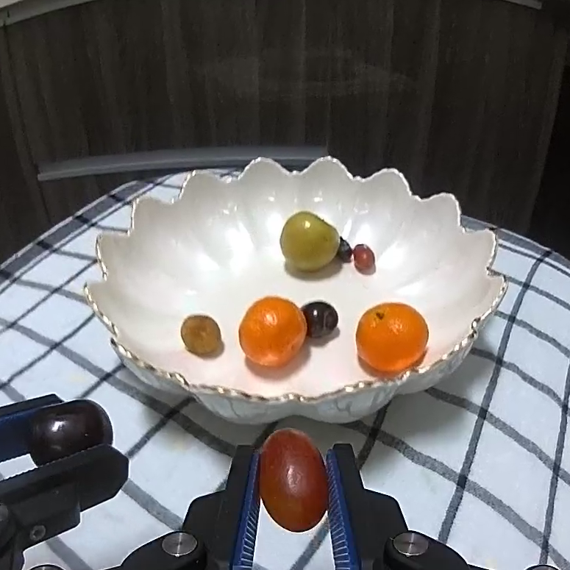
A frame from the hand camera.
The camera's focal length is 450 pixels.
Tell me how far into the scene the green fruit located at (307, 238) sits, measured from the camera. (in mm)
343
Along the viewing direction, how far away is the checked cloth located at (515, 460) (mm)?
237
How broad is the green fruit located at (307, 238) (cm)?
4.6
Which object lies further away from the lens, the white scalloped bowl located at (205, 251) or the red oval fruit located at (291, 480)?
white scalloped bowl
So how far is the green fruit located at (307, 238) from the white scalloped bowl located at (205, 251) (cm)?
9.4
